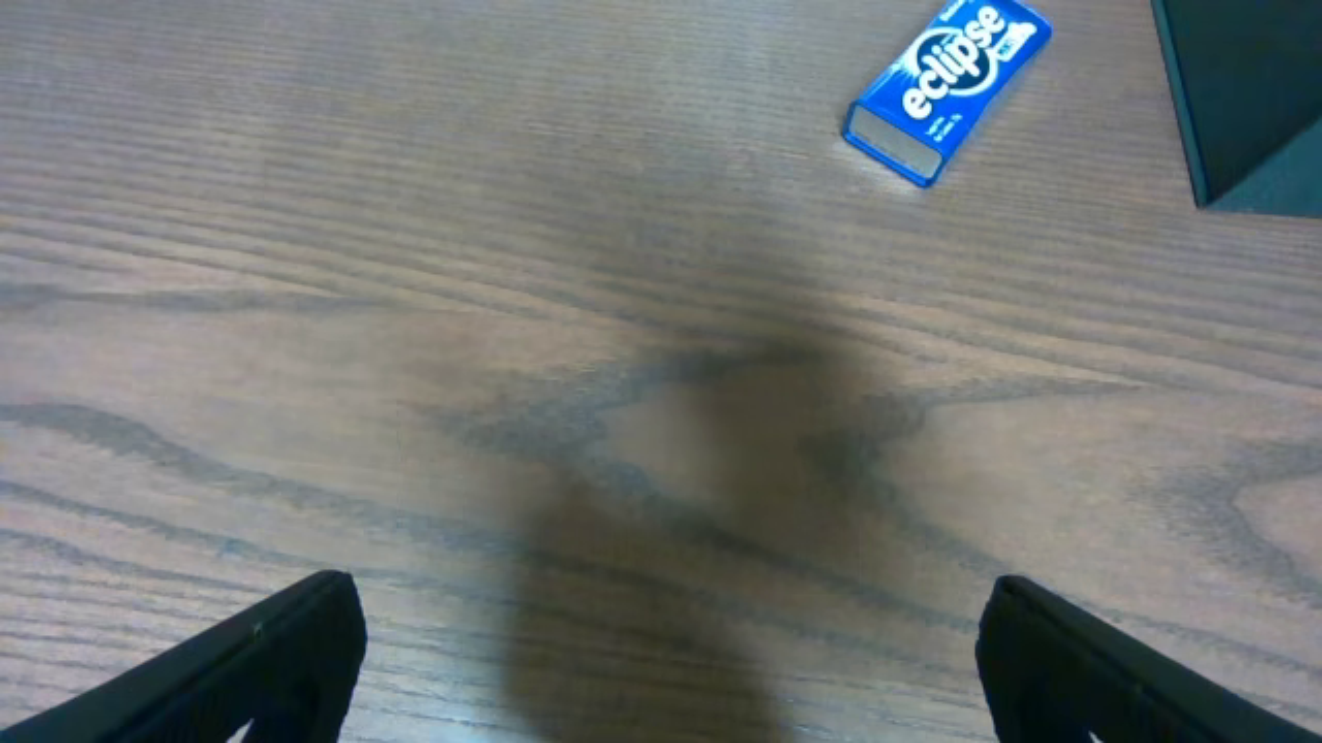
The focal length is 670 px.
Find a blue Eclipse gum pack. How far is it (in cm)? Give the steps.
Pixel: (911, 120)
Edge pixels: (909, 50), (983, 110)
Span in the image = √((983 − 909)² + (110 − 50)²) = 95 px
Actual span ≈ 3.4 cm
Distance = focal length × actual span ÷ span in the image = 670 × 3.4 ÷ 95 = 24.0 cm
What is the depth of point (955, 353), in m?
0.22
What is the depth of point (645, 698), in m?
0.18
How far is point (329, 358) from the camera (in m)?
0.22
